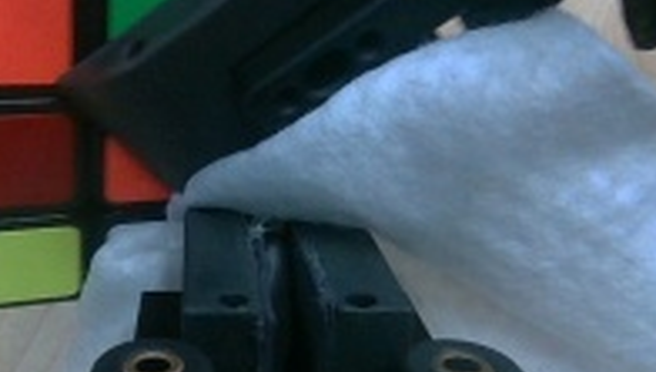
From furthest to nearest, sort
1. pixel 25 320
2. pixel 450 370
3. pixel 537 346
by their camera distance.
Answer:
pixel 25 320
pixel 537 346
pixel 450 370

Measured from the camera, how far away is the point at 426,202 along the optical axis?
0.315 ft

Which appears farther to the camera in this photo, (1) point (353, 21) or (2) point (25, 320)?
(2) point (25, 320)

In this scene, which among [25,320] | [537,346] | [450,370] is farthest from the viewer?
[25,320]

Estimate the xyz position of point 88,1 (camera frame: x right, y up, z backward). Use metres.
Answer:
(-0.027, 0.021, -0.081)

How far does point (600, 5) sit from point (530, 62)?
239 mm

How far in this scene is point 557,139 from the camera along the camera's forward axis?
0.315 ft

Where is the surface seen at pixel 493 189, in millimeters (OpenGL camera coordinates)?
(21, -1, -98)

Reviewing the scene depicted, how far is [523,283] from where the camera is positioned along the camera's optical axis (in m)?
0.091

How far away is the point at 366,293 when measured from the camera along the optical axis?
0.256 feet

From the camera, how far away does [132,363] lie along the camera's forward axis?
0.225 feet

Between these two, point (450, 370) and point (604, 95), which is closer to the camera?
point (450, 370)

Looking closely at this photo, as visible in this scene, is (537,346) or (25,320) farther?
(25,320)

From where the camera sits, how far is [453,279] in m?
0.093

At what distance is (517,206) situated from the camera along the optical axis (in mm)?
99

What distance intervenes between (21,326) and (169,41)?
13.0cm

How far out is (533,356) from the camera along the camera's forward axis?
0.314 feet

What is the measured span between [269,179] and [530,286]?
0.034 m

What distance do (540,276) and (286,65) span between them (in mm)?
39

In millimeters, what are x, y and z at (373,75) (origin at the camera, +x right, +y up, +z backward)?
(5, 13, -89)

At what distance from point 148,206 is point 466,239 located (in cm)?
3.9

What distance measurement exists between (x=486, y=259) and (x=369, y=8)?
0.106 feet

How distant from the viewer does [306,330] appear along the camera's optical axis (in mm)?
82
